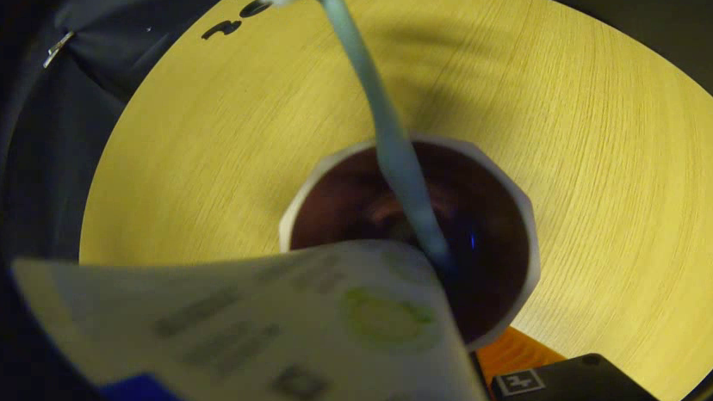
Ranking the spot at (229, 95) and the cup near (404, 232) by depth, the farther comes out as the spot at (229, 95).
